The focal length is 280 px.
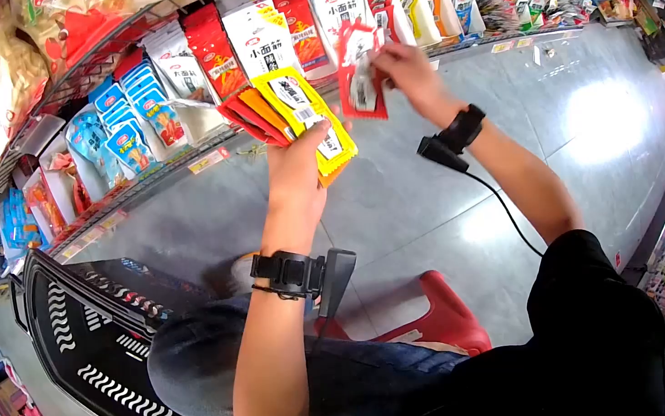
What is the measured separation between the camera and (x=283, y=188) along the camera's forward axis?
0.840ft

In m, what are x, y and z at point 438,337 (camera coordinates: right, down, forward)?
(0.197, 0.241, 0.453)

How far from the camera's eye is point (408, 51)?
320 mm

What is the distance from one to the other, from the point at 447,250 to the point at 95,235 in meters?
0.981

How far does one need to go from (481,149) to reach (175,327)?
45.2 cm

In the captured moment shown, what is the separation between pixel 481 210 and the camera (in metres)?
0.767

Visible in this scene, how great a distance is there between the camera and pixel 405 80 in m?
0.312

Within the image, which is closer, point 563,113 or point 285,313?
point 285,313

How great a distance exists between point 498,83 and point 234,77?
2.660 ft

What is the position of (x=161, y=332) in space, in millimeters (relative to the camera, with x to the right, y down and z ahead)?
(-207, 153, 267)

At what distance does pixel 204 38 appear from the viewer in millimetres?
403

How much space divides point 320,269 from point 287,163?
0.352 ft

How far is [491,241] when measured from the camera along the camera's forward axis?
0.760 metres

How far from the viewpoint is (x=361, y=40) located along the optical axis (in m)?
0.333

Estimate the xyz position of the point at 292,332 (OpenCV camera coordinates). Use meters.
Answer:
(-0.036, 0.114, 0.235)

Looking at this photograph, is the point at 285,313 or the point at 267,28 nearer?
the point at 285,313

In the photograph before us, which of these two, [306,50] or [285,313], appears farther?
[306,50]

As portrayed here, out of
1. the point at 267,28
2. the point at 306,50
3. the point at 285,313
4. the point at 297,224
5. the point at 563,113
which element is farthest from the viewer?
the point at 563,113

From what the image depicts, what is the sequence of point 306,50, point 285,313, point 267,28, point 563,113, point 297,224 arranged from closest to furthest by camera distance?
point 285,313 < point 297,224 < point 267,28 < point 306,50 < point 563,113

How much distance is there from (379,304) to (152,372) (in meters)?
0.611

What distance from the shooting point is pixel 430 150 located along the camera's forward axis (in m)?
0.343

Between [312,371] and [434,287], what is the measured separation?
43.0 cm

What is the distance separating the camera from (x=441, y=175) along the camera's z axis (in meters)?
0.743
